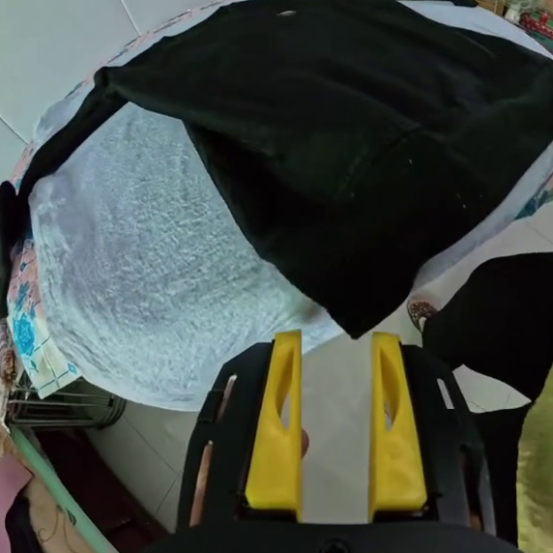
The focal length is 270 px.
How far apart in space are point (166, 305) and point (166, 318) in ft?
0.043

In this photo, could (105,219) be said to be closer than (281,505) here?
No

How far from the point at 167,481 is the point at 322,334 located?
5.011ft

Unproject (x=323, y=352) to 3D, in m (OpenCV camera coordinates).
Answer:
(0.209, 0.341, 1.200)

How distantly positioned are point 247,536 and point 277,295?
0.200 m

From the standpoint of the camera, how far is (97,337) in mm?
266

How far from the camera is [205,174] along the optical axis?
317 millimetres

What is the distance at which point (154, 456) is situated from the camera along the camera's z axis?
126.0cm

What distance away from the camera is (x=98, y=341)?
0.872 ft

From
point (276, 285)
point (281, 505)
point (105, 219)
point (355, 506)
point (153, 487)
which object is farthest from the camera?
point (153, 487)

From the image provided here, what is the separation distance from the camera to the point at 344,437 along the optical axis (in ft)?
3.359

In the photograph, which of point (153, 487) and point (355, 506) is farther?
point (153, 487)

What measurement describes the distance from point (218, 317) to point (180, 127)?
29.3 cm

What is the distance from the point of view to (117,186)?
357mm

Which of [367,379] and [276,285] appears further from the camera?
[367,379]

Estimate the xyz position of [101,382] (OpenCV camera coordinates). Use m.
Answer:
(-0.207, 0.106, 0.269)

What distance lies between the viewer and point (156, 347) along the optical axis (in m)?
0.260

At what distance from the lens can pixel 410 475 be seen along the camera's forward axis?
0.051 m

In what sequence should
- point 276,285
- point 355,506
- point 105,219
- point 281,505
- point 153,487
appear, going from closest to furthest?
point 281,505, point 276,285, point 105,219, point 355,506, point 153,487

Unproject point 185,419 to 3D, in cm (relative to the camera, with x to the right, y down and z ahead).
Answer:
(-51.3, 71.1, 128.9)

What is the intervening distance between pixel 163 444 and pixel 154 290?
56.16 inches

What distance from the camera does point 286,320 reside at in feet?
0.802

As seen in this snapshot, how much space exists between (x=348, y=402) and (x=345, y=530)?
119.5 centimetres
